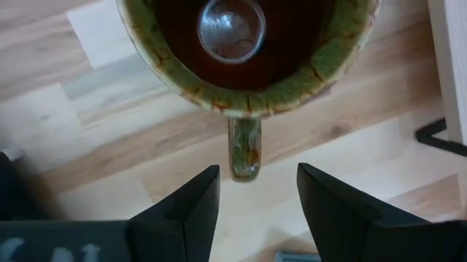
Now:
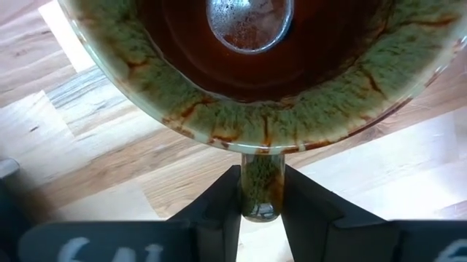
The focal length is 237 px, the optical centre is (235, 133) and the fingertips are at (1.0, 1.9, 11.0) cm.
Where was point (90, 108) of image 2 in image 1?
[100, 101]
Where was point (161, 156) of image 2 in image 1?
[163, 146]
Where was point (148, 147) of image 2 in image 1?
[151, 137]
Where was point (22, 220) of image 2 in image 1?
[24, 202]
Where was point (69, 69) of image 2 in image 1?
[86, 66]
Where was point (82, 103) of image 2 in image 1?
[93, 96]
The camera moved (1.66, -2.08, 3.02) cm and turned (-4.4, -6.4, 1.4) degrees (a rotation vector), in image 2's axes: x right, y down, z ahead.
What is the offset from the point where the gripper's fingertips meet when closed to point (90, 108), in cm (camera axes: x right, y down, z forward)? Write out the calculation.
Match in image 1: (100, 101)
Lens distortion: small
Corrected for the turn = (100, 101) rotated by (4.4, 6.4, -1.4) degrees = (131, 87)
Parallax in x = 131 - 90 = 41 px
Pixels from centre = 131 - 235 = -104 px
Depth = (focal length * move right - pixels from centre * move ahead) / parallax = (237 * 1.66 - (-104) * 3.02) / 41 = (393.42 - (-314.08)) / 41 = 707.5 / 41 = 17.3 cm
Right of the camera = (x - centre x) * depth / focal length = (90 - 235) * 17.3 / 237 = -10.6 cm
Down from the camera = (y - centre y) * depth / focal length = (108 - 133) * 17.3 / 237 = -1.8 cm
From the fingertips = (right, down, depth) - fingertips = (-10.6, -1.8, 17.3) - (1.0, 1.9, 11.0) = (-11.6, -3.7, 6.3) cm
Is that point where the fingertips would close? no
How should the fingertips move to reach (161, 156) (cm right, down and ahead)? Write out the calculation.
Match in image 1: (163, 146)
Lens distortion: small
Corrected for the turn = (163, 146) rotated by (4.4, 6.4, -1.4) degrees = (191, 129)
Parallax in x = 191 - 161 = 30 px
Pixels from centre = 191 - 235 = -44 px
Depth = (focal length * move right - pixels from centre * move ahead) / parallax = (237 * 1.66 - (-44) * 3.02) / 30 = (393.42 - (-132.88)) / 30 = 526.3 / 30 = 17.5 cm
Right of the camera = (x - centre x) * depth / focal length = (161 - 235) * 17.5 / 237 = -5.5 cm
Down from the camera = (y - centre y) * depth / focal length = (156 - 133) * 17.5 / 237 = 1.7 cm
From the fingertips = (right, down, depth) - fingertips = (-5.5, 1.7, 17.5) - (1.0, 1.9, 11.0) = (-6.5, -0.2, 6.5) cm
Is that point where the fingertips would close? no
